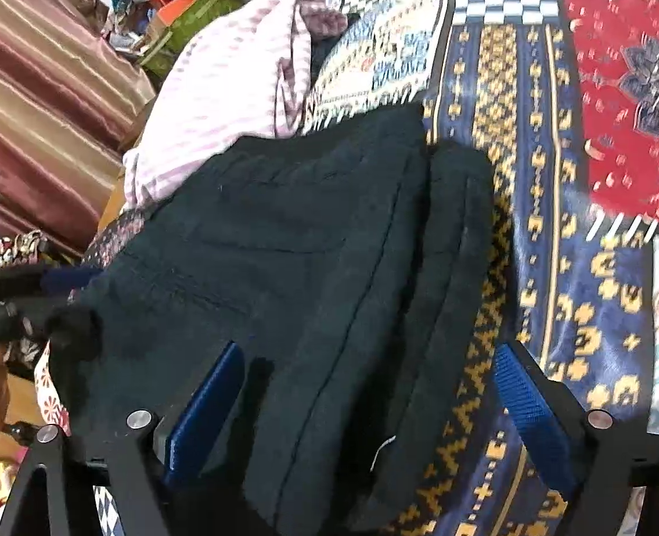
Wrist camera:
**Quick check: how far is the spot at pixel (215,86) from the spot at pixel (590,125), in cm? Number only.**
33.8

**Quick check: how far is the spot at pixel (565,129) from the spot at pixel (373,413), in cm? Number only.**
17.1

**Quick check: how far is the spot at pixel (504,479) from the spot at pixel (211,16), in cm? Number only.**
185.2

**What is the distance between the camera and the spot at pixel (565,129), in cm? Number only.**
15.2

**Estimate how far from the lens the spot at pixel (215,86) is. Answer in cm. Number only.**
32.8

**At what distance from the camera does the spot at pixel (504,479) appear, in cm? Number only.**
10.3

